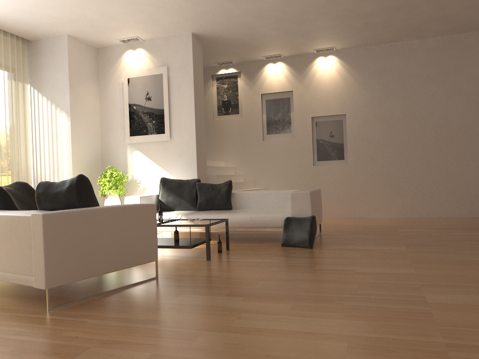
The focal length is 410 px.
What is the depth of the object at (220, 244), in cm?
542.4
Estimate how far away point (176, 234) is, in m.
5.354
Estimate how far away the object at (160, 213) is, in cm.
549.8
